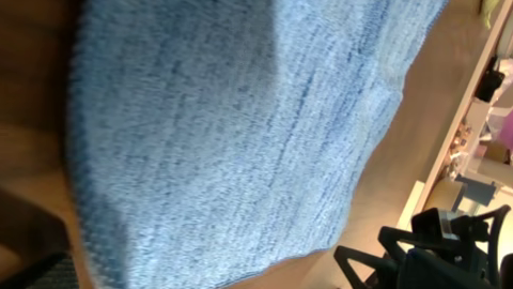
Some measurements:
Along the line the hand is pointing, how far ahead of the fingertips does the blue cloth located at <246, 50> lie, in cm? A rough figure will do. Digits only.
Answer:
6
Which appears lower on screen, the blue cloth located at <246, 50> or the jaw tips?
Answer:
the jaw tips
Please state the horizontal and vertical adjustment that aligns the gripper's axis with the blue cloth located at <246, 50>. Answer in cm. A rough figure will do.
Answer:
right by 1, then up by 5
